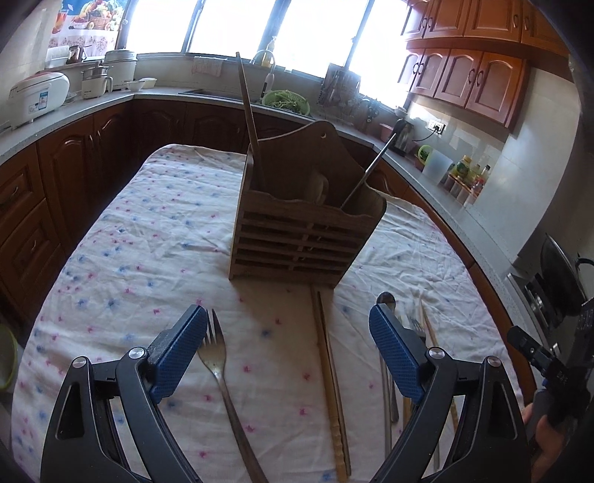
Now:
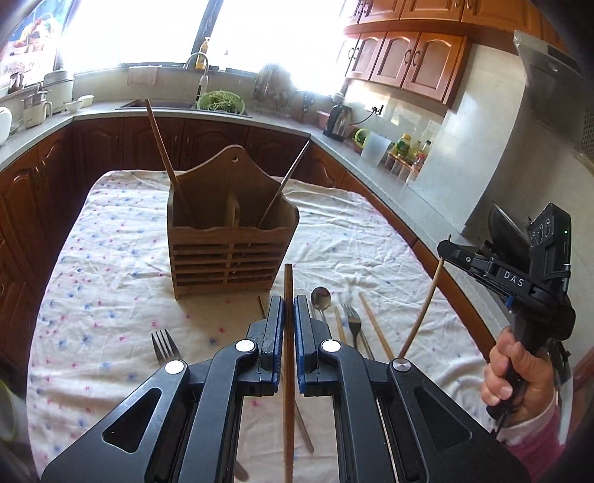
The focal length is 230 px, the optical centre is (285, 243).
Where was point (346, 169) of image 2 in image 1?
[408, 184]
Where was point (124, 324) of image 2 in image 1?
[163, 295]
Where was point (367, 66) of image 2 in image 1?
[431, 82]
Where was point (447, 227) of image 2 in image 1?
[500, 255]
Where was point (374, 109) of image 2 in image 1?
[436, 127]
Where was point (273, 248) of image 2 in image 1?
[352, 238]
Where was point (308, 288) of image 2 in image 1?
[373, 292]
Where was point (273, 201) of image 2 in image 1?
[357, 187]
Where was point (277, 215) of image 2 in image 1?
[358, 203]
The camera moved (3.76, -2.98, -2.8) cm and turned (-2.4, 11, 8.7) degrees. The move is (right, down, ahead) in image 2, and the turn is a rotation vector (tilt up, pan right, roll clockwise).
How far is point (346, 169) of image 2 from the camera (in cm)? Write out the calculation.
Same point in image 1: (408, 184)
Lens distortion: too large to triangulate
Depth ≈ 94.4 cm
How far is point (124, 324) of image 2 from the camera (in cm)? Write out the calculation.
Same point in image 1: (163, 295)
Lens distortion: too large to triangulate
Depth ≈ 21.6 cm
